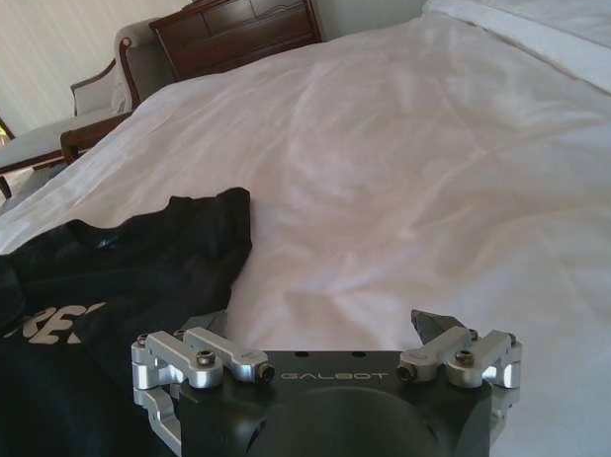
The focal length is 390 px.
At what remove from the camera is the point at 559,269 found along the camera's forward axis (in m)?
0.265

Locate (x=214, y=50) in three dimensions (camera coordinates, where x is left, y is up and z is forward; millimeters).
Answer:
(666, 1298, 2802)

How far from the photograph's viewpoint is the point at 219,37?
275.0 centimetres

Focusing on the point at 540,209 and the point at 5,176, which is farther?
the point at 5,176

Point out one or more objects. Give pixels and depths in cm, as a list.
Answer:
- garment [130, 274]: 43.0 cm

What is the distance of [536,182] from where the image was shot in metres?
0.350

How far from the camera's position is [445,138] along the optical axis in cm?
48.3

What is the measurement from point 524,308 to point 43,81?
4386 mm

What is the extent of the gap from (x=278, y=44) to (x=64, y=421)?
2.854 metres

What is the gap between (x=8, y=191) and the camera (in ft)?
11.075

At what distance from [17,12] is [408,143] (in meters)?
4.083

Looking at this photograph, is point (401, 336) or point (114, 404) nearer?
point (401, 336)

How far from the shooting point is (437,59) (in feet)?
2.406

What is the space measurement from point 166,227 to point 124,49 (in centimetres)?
266.1

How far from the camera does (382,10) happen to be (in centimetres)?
300.1

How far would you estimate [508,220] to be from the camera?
31.8 cm

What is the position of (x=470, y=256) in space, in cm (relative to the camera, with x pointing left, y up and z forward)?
(-12.6, -2.1, 29.6)

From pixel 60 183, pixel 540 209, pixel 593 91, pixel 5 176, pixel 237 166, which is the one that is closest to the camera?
pixel 540 209
